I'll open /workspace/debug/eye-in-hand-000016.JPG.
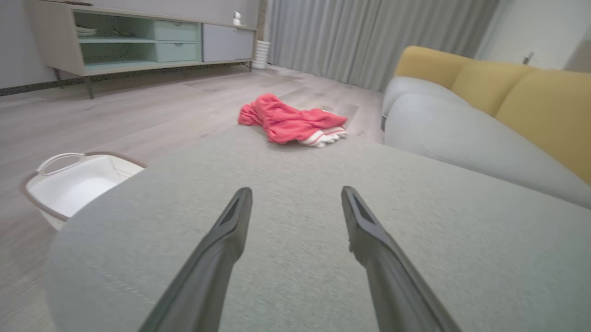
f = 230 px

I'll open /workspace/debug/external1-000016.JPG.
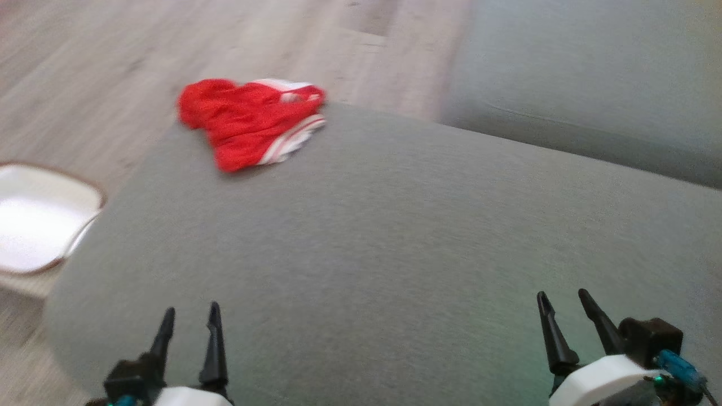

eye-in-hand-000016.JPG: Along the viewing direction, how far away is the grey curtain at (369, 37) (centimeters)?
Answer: 322.6
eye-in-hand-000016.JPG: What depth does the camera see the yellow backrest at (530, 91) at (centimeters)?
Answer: 113.9
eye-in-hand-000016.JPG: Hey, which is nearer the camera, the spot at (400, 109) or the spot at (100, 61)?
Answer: spot at (400, 109)
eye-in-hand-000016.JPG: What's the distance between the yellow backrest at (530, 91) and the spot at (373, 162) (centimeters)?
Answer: 140.6
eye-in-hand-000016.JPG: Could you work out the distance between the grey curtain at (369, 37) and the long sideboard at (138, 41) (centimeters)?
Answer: 295.7
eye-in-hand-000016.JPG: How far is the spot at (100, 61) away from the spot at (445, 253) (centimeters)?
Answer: 211.0
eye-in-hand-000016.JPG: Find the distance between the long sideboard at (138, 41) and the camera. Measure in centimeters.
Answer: 152.3
